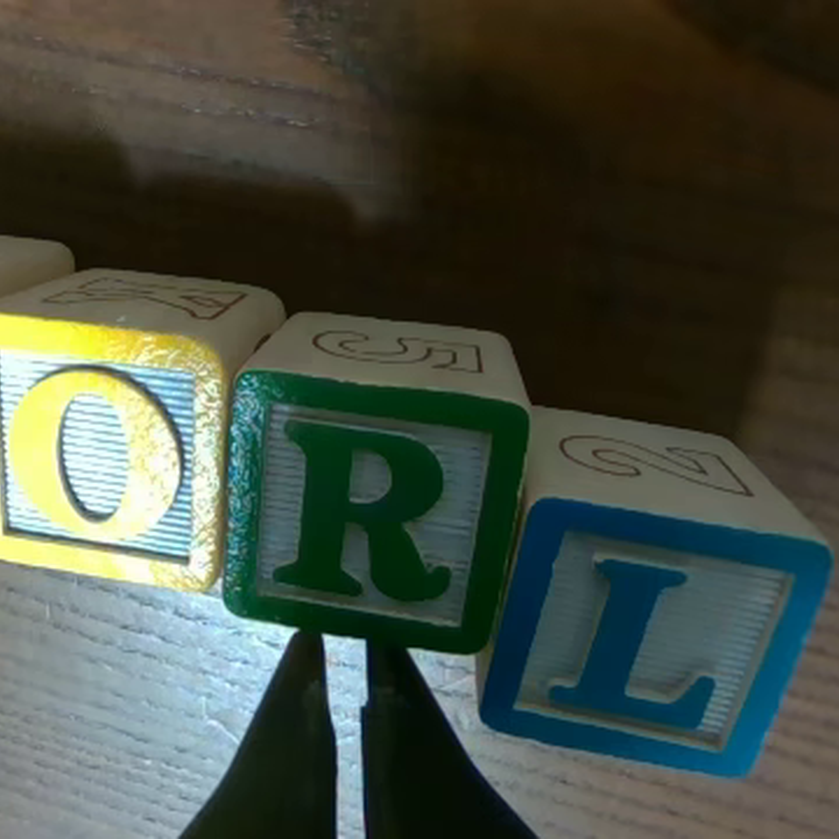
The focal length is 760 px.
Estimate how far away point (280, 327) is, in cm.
9.3
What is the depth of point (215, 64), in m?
0.096
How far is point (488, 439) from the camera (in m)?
0.074
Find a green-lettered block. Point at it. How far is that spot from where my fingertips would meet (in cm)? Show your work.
Where the fingertips would meet: pixel (321, 693), depth ≈ 9.5 cm
Green-lettered block: pixel (381, 404), depth ≈ 7.4 cm
Ahead = object depth − fingertip depth = 7.4 − 9.5 = -2.1 cm
Right of the fingertips ≈ 0.6 cm
Down from the fingertips ≈ -3.6 cm
Total distance = √(ahead² + right² + down²) = √((-2.1)² + 0.6² + (-3.6)²) = 4.2 cm
